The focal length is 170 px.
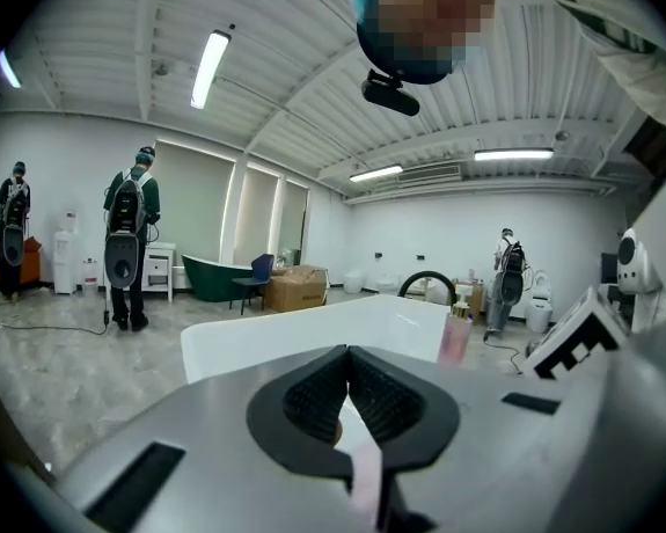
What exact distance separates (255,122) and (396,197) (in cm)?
356.0

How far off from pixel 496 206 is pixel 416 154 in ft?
6.36

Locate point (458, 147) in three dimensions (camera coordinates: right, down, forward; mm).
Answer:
(2061, -1984, 2128)

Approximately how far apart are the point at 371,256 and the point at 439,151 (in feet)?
10.00

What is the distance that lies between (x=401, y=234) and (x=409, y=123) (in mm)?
2583

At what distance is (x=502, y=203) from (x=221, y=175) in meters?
5.55

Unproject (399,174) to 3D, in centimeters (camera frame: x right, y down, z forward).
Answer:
(136.8, -194.0, 323.0)

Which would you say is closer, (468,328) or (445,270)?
(468,328)

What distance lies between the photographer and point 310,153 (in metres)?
3.17

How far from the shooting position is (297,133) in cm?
253.7

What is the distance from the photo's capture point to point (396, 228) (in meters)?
4.18

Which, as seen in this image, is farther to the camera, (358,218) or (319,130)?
(358,218)

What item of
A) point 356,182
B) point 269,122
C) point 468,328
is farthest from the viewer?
point 356,182

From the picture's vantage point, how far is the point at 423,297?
2.76 metres

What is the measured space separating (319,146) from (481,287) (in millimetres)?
3825

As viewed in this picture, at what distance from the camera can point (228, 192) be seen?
118.94 inches

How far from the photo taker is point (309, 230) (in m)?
4.39

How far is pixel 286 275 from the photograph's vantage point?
286.2 cm

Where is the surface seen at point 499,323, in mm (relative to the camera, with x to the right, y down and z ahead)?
(2361, 859, 1821)

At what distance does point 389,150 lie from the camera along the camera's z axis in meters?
2.53

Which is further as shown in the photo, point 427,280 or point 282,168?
point 282,168

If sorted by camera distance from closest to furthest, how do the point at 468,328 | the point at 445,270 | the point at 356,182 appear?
the point at 468,328 → the point at 445,270 → the point at 356,182

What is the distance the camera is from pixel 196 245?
276.2cm
